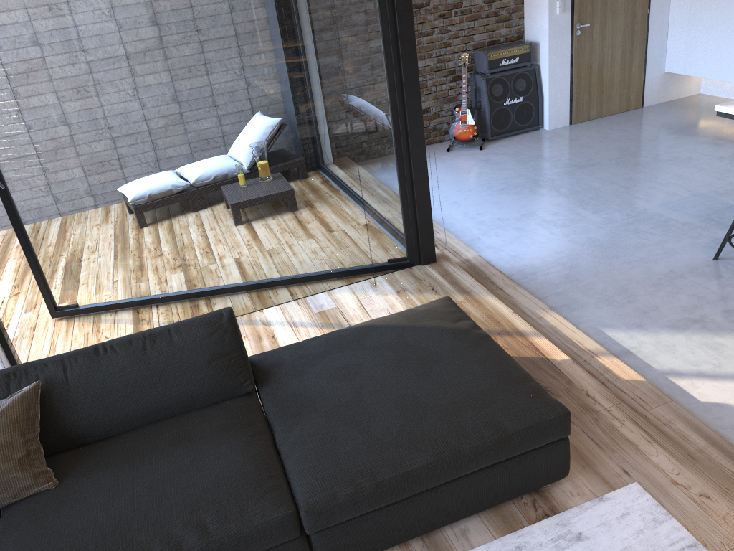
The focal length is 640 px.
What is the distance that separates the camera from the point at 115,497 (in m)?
2.11

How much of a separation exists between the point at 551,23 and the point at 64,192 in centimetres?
514

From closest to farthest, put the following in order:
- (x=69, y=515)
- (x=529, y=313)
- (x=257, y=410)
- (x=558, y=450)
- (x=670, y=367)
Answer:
(x=69, y=515)
(x=558, y=450)
(x=257, y=410)
(x=670, y=367)
(x=529, y=313)

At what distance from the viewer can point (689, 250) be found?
4265 mm

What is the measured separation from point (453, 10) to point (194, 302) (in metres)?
4.40

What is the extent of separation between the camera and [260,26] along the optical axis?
3.48m

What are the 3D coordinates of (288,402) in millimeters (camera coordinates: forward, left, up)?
(2475, 306, -457)

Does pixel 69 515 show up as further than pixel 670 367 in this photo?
No

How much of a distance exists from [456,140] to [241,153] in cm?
360

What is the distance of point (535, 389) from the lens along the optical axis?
2349 millimetres

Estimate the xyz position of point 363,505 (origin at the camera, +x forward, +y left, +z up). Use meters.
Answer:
(2.07, 0.01, -0.72)

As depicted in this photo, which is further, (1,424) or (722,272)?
(722,272)

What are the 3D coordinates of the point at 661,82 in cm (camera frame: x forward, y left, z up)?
(737, -341, 235)

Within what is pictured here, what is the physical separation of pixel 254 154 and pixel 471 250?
1.66 m

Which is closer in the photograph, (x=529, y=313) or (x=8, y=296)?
(x=529, y=313)

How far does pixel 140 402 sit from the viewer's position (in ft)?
7.93

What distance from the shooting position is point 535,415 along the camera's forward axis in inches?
88.1

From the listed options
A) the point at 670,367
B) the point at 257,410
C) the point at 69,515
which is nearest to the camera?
the point at 69,515

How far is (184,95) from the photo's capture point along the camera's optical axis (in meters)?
3.63

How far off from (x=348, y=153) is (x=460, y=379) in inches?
73.9

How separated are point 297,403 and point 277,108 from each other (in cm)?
194

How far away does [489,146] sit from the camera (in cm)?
689

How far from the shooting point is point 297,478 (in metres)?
2.13
